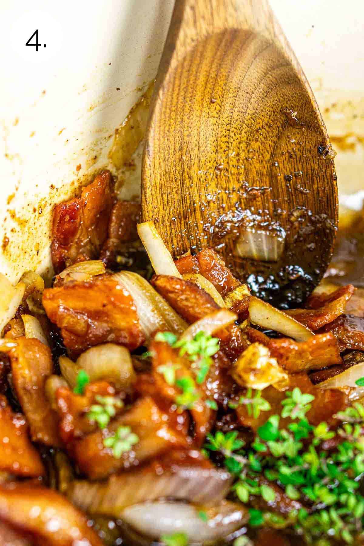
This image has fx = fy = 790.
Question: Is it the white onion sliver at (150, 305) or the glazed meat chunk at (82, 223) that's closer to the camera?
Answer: white onion sliver

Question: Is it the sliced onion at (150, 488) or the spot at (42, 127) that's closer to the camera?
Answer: sliced onion at (150, 488)

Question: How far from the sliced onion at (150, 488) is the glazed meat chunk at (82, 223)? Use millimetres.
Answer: 116

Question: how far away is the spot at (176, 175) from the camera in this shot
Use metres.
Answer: 0.278

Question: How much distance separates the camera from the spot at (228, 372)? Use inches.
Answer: 9.0

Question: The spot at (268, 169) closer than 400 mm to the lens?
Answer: Yes

